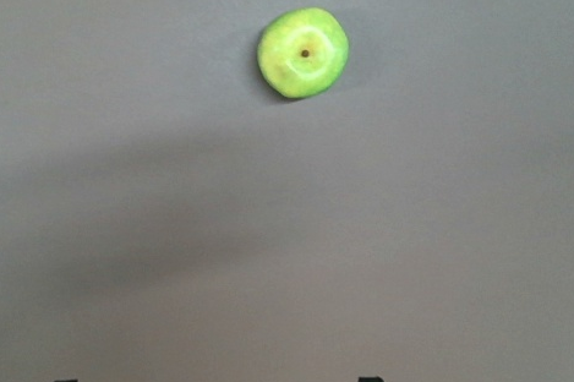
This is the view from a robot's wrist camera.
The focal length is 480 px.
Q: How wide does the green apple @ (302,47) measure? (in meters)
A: 0.078 m
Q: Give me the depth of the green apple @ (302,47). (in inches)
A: 16.2 in
